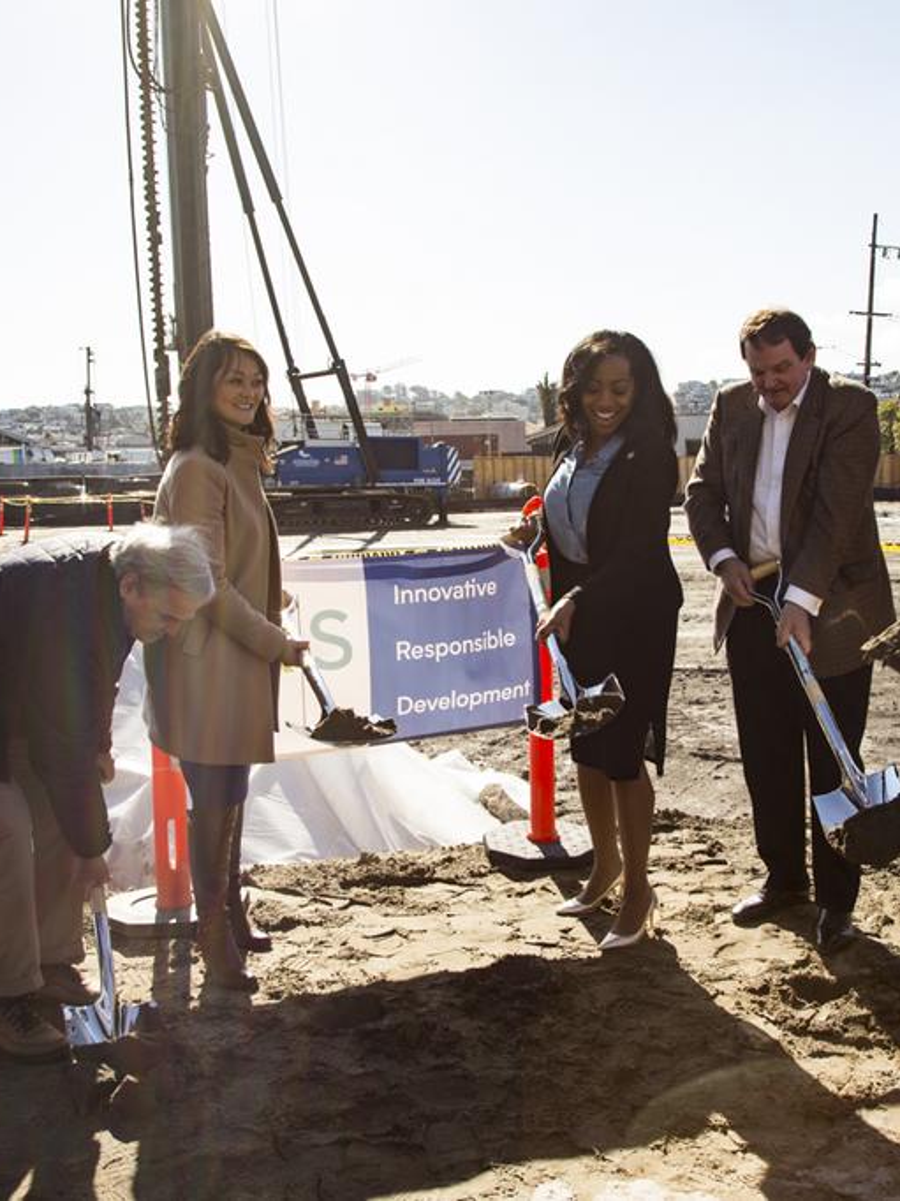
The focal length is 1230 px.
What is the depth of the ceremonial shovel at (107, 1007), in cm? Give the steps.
Opposite edges: (90, 903), (133, 1039)
Physical size ≈ 34.0 cm
Size in the image = √((133 - 90)² + (1039 - 903)²) = 143 px
Depth = focal length × physical size / size in the image = 1230 × 34.0 / 143 = 292.4 cm
